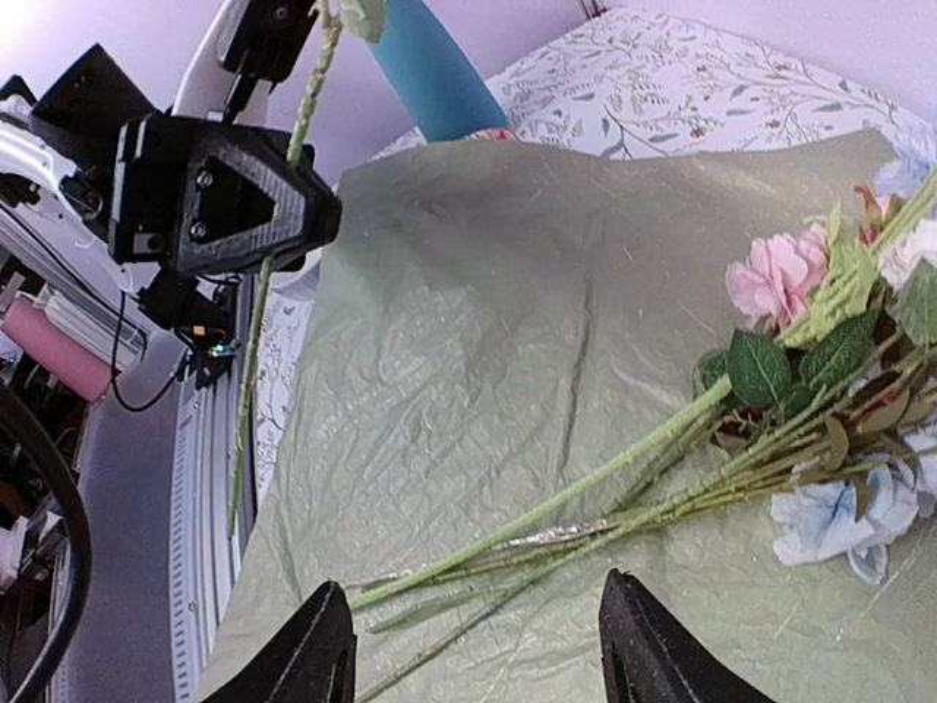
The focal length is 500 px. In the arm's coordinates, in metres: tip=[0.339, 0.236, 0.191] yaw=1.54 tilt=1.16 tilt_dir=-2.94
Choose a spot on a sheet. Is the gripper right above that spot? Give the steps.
Sheet: pixel (521, 303)
Going straight down, the gripper lands at: (640, 637)
Error right in the image ≈ -0.041 m
Error up in the image ≈ 0.232 m
Image right, in the arm's axes = (cos(yaw), sin(yaw)) = (cos(1.54), sin(1.54)) = (0.031, 1.000)
Image up, in the arm's axes = (-sin(yaw), cos(yaw)) = (-1.000, 0.031)
Move = error right × image right + error up × image up = -0.041 × (0.031, 1.000) + 0.232 × (-1.000, 0.031) = (-0.233, -0.034) m
New position = tip + move = (0.339, 0.236) + (-0.233, -0.034) = (0.106, 0.202) m
Length of the move = √((-0.233)² + (-0.034)²) = 0.235 m
Lined up (within 0.02 m)? 0.235 ≥ 0.02, so no
